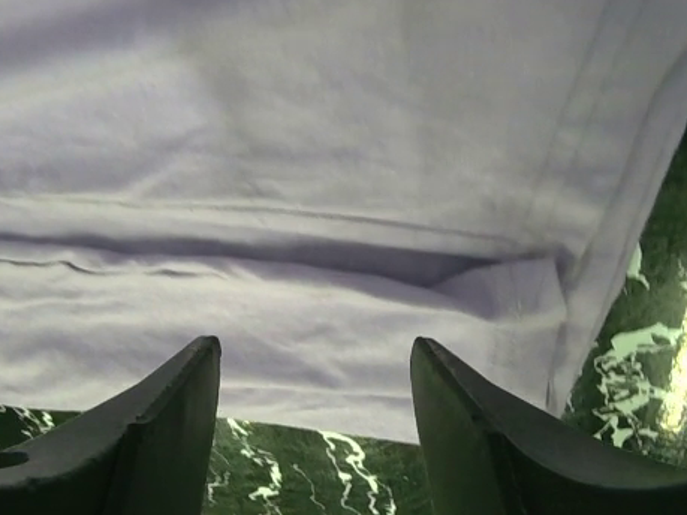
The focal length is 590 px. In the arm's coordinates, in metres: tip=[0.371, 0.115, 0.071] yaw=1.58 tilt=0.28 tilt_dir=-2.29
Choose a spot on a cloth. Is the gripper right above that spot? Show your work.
Cloth: pixel (316, 138)
Where the gripper would land: (350, 224)
Offset right in the image ≈ -0.012 m
Offset up in the image ≈ 0.029 m
Image right, in the arm's axes = (cos(yaw), sin(yaw)) = (cos(1.58), sin(1.58)) = (-0.009, 1.000)
Image up, in the arm's axes = (-sin(yaw), cos(yaw)) = (-1.000, -0.009)
Move = offset right × image right + offset up × image up = -0.012 × (-0.009, 1.000) + 0.029 × (-1.000, -0.009) = (-0.029, -0.012) m
Goal = tip + move = (0.371, 0.115) + (-0.029, -0.012) = (0.342, 0.103) m
Length of the move = √((-0.029)² + (-0.012)²) = 0.031 m
Lined up (within 0.02 m)? 0.031 ≥ 0.02, so no
